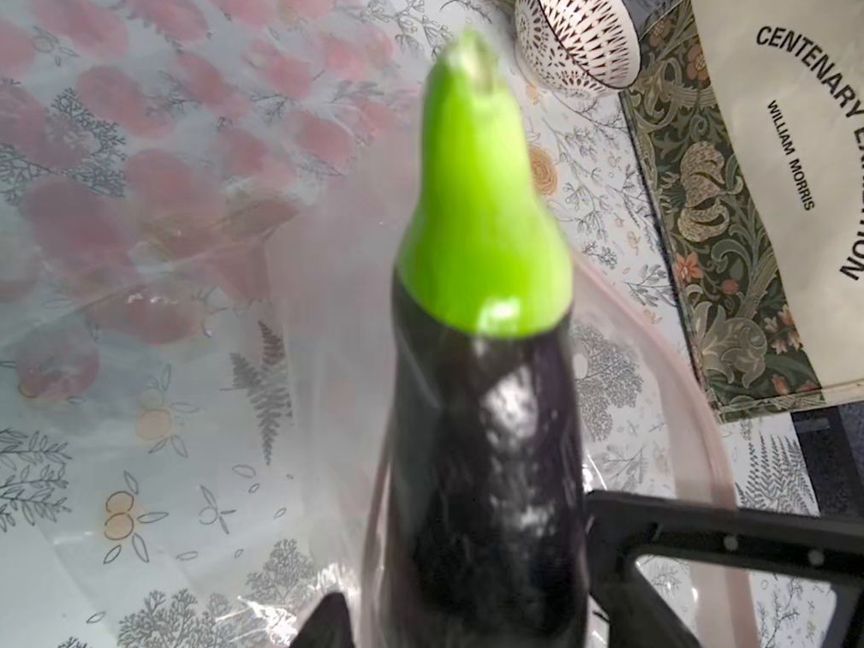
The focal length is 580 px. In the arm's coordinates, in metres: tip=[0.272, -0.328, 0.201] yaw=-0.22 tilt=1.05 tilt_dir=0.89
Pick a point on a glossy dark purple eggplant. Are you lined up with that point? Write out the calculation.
Glossy dark purple eggplant: at (490, 454)
Where the gripper would land if lowered vertically: (474, 614)
Gap right in the image ≈ -0.021 m (measured in the arm's xy plane; from this camera angle, the point appears right of the landing spot)
Gap up in the image ≈ 0.018 m
Image right, in the arm's axes = (cos(yaw), sin(yaw)) = (cos(-0.22), sin(-0.22)) = (0.976, -0.218)
Image up, in the arm's axes = (-sin(yaw), cos(yaw)) = (0.218, 0.976)
Move = gap right · image right + gap up · image up = -0.021 · (0.976, -0.218) + 0.018 · (0.218, 0.976) = (-0.017, 0.022) m
New position = tip + move = (0.272, -0.328) + (-0.017, 0.022) = (0.255, -0.306) m
Distance to move = √((-0.017)² + 0.022²) = 0.028 m
Lined up (within 0.02 m)? 0.028 ≥ 0.02, so no
